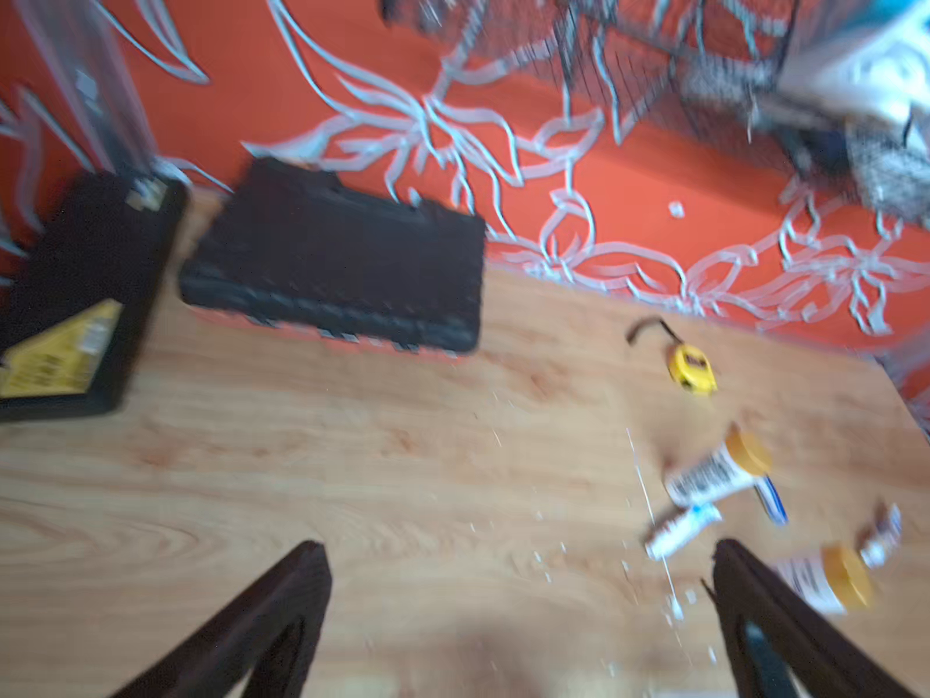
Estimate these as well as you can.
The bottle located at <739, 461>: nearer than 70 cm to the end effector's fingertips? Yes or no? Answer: Yes
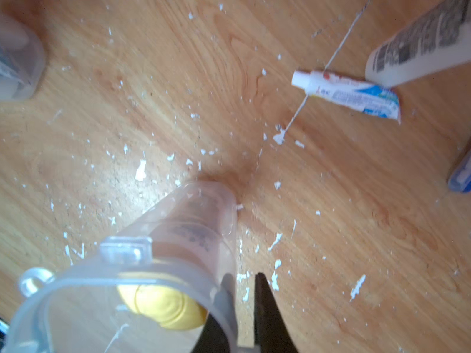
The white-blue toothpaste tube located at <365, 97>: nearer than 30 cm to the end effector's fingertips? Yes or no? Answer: Yes
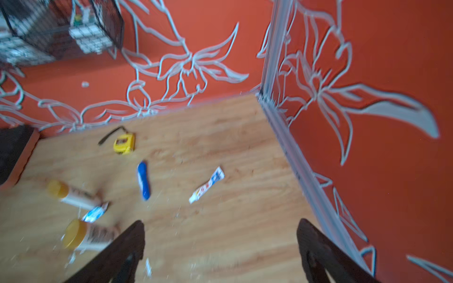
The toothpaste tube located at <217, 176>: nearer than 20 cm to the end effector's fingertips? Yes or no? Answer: No
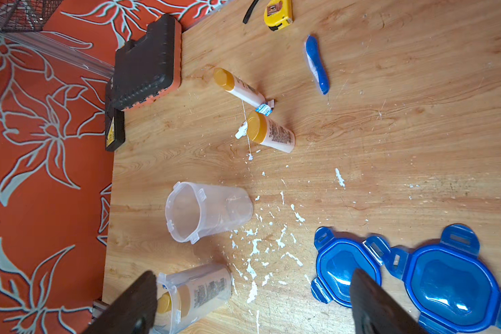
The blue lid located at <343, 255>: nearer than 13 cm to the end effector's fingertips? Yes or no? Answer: No
